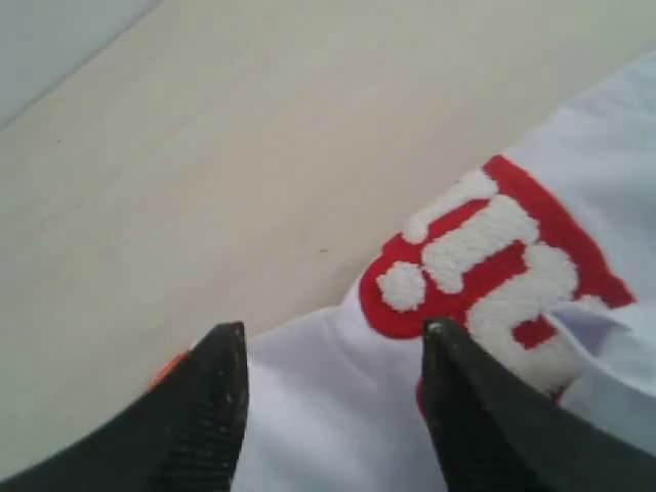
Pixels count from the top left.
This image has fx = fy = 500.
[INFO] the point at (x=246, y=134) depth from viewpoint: 31.3 cm
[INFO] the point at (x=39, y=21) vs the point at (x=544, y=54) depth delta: 7.2 cm
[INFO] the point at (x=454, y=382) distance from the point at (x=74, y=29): 37.2 cm
